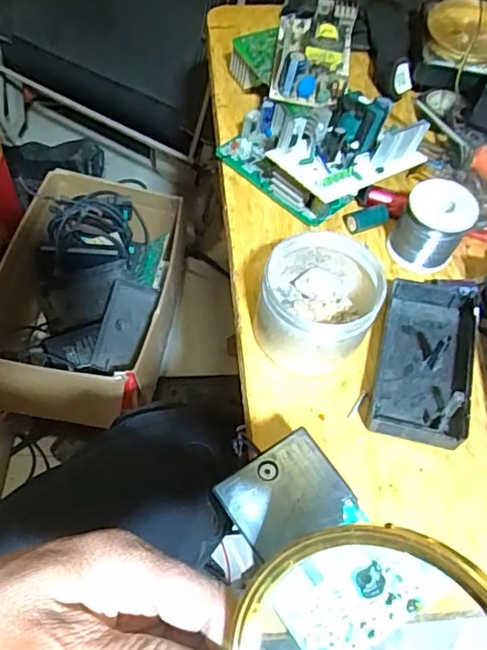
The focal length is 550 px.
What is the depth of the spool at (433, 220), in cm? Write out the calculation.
Opposite edges: (457, 182), (411, 271)
Actual size ≈ 8.1 cm
Size in the image = √((457 − 411)² + (271 − 182)²) = 100 px
Depth = focal length × actual size / size in the image = 550 × 8.1 / 100 = 44.5 cm
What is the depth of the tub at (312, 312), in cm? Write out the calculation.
Opposite edges: (319, 230), (319, 374)
Actual size ≈ 10.4 cm
Size in the image = 374 − 230 = 144 px
Depth = focal length × actual size / size in the image = 550 × 10.4 / 144 = 39.7 cm
